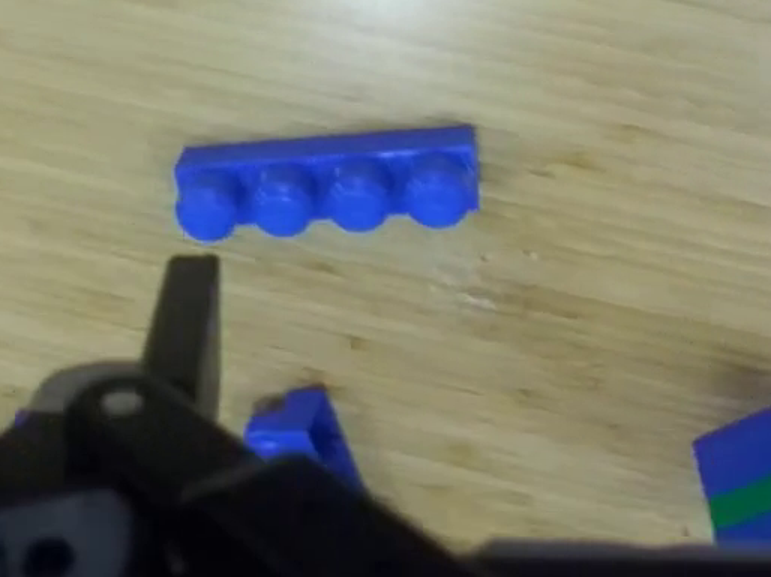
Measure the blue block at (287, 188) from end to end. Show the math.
Actual size ≈ 12.2 cm
Edges: (178, 197), (477, 175)
Apparent size = √((477 - 178)² + (197 - 175)²) = 300 px
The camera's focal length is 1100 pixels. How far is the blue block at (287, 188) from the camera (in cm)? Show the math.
Depth = focal length × actual size / apparent size = 1100 × 12.2 / 300 = 44.7 cm
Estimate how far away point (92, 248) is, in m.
0.51
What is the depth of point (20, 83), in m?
0.48
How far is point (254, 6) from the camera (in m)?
0.45
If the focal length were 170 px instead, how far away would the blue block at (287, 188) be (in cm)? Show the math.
Depth = focal length × actual size / apparent size = 170 × 12.2 / 300 = 6.9 cm
